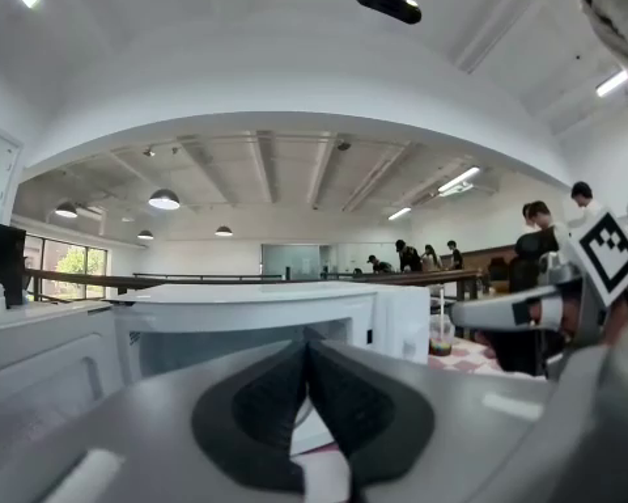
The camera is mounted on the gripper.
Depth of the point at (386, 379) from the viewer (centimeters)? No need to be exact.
6cm
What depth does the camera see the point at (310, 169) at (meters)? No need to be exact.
3.85m
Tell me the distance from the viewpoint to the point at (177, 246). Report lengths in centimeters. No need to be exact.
398cm
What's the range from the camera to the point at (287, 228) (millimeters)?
4548mm
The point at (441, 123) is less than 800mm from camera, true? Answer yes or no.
no
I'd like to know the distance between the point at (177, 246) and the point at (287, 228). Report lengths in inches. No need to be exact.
104in
